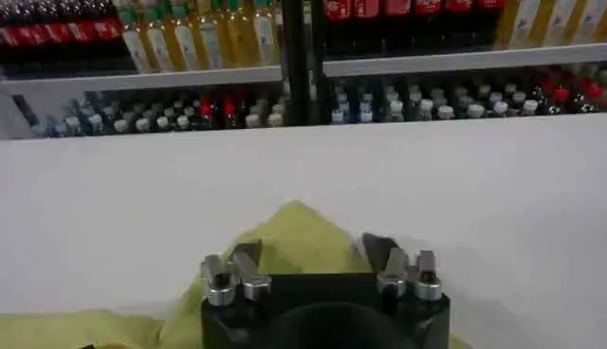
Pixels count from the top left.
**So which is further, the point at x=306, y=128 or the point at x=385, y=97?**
the point at x=385, y=97

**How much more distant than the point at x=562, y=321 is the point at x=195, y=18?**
approx. 63 centimetres

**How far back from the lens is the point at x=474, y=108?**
approx. 85 centimetres

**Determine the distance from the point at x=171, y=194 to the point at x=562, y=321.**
approx. 29 centimetres

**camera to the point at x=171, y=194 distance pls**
approx. 28 centimetres

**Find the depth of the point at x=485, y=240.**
approx. 22 centimetres

